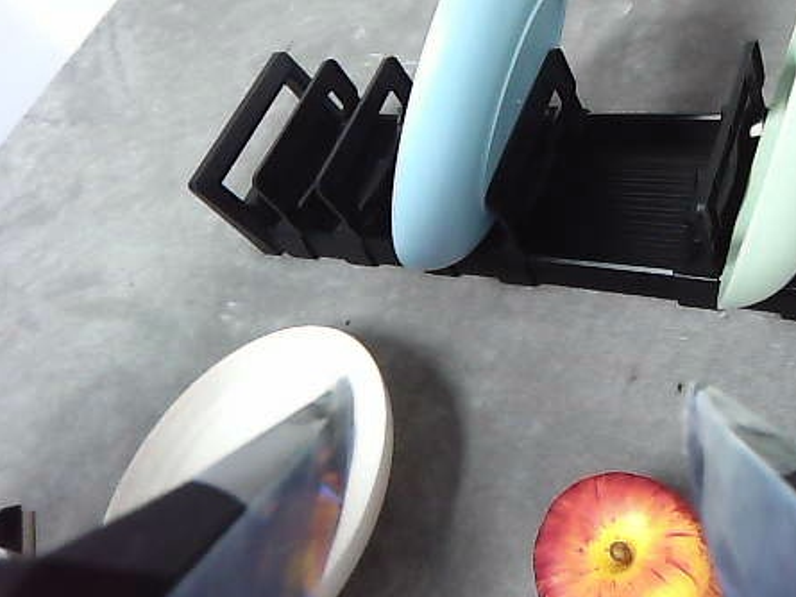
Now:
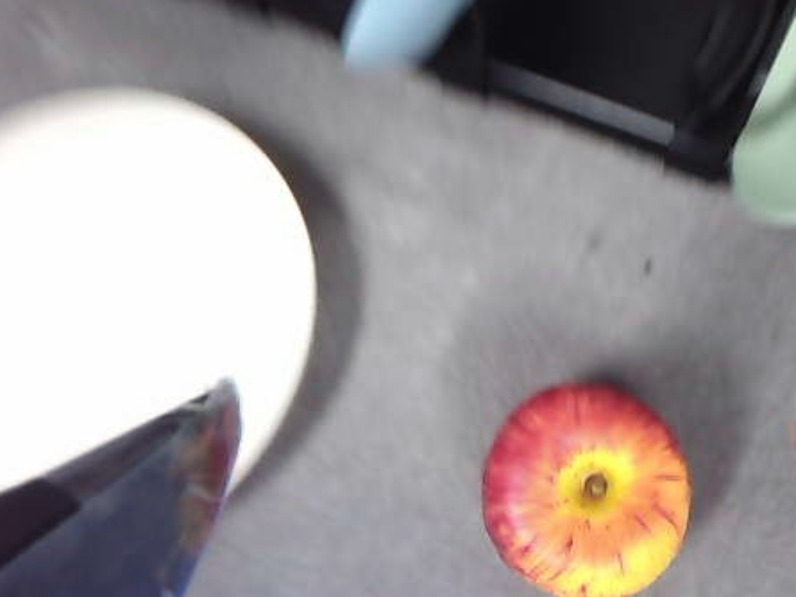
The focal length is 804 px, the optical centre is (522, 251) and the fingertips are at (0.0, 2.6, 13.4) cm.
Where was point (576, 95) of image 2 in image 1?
[597, 266]
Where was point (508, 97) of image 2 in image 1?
[552, 283]
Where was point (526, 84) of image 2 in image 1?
[560, 269]
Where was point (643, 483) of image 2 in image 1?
[657, 542]
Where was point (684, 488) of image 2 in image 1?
[695, 543]
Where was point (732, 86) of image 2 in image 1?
[712, 225]
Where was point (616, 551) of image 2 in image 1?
out of view
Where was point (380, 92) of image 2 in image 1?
[456, 298]
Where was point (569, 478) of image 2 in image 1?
[598, 551]
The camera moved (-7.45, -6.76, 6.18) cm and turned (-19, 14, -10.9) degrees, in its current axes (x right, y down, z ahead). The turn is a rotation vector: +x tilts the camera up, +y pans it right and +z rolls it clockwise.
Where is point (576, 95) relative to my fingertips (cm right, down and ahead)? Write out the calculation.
Same point in image 1: (597, 266)
Lens distortion: small
Corrected for the turn = (597, 266) rotated by (19, -14, 10.9) degrees = (420, -14)
Disparity in x = 420 − 576 = -156 px
Pixels from centre = 420 − 522 = -102 px
Depth = (focal length × move right − pixels from centre × move ahead) / disparity = (804 × (-7.45) − (-102) × 6.18) / (-156) = (-5989.8 − (-630.36)) / (-156) = -5359.44 / (-156) = 34.4 cm
Right of the camera = (x − centre x) × depth / focal length = (576 − 522) × 34.4 / 804 = 2.3 cm
Down from the camera = (y − centre y) × depth / focal length = (95 − 251) × 34.4 / 804 = -6.7 cm
Offset = (right, down, depth) − fingertips = (2.3, -6.7, 34.4) − (0.0, 2.6, 13.4) = (2.3, -9.3, 21.0) cm
Is that point where the fingertips would close? no
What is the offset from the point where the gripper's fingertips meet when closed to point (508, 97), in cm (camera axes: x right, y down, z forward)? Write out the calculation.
Same point in image 1: (552, 283)
Lens distortion: small
Corrected for the turn = (552, 283) rotated by (19, -14, 10.9) degrees = (369, -7)
Disparity in x = 369 − 508 = -139 px
Pixels from centre = 369 − 522 = -153 px
Depth = (focal length × move right − pixels from centre × move ahead) / disparity = (804 × (-7.45) − (-153) × 6.18) / (-139) = (-5989.8 − (-945.54)) / (-139) = -5044.26 / (-139) = 36.3 cm
Right of the camera = (x − centre x) × depth / focal length = (508 − 522) × 36.3 / 804 = -0.6 cm
Down from the camera = (y − centre y) × depth / focal length = (97 − 251) × 36.3 / 804 = -7.0 cm
Offset = (right, down, depth) − fingertips = (-0.6, -7.0, 36.3) − (0.0, 2.6, 13.4) = (-0.6, -9.6, 22.9) cm
Is that point where the fingertips would close? no
